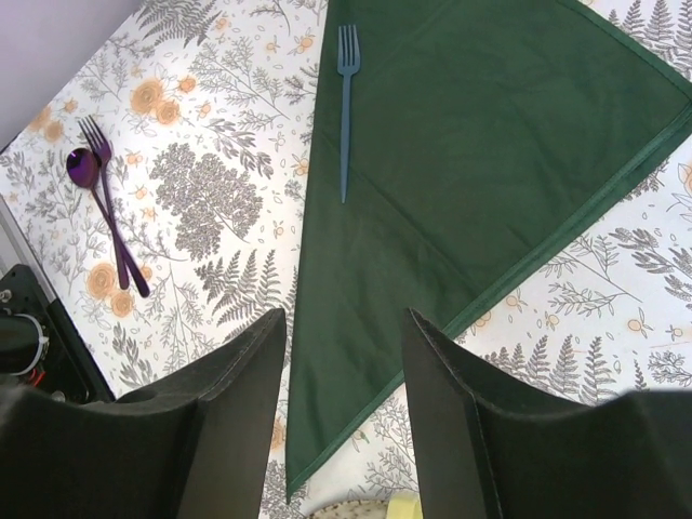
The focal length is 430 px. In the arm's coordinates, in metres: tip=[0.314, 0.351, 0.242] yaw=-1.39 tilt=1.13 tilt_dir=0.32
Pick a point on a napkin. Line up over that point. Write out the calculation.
Napkin: at (508, 118)
Spot straight below the gripper: (419, 347)
Offset right in the picture ≈ 0.086 m
Offset up in the picture ≈ 0.196 m
Picture right, in the arm's axes = (cos(yaw), sin(yaw)) = (cos(-1.39), sin(-1.39)) = (0.180, -0.984)
Picture up, in the arm's axes = (-sin(yaw), cos(yaw)) = (0.984, 0.180)
Move = offset right × picture right + offset up × picture up = 0.086 × (0.180, -0.984) + 0.196 × (0.984, 0.180) = (0.208, -0.049) m
Target = tip + move = (0.314, 0.351) + (0.208, -0.049) = (0.522, 0.302) m
Distance to move = √(0.208² + (-0.049)²) = 0.214 m
Already lined up (within 0.02 m)? 0.214 ≥ 0.02, so no
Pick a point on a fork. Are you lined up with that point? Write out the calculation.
Fork: at (349, 53)
Spot straight below the gripper: (419, 347)
Offset right in the picture ≈ -0.058 m
Offset up in the picture ≈ 0.290 m
Picture right, in the arm's axes = (cos(yaw), sin(yaw)) = (cos(-1.39), sin(-1.39)) = (0.180, -0.984)
Picture up, in the arm's axes = (-sin(yaw), cos(yaw)) = (0.984, 0.180)
Move = offset right × picture right + offset up × picture up = -0.058 × (0.180, -0.984) + 0.290 × (0.984, 0.180) = (0.275, 0.109) m
Target = tip + move = (0.314, 0.351) + (0.275, 0.109) = (0.589, 0.460) m
Distance to move = √(0.275² + 0.109²) = 0.296 m
Lined up (within 0.02 m)? 0.296 ≥ 0.02, so no
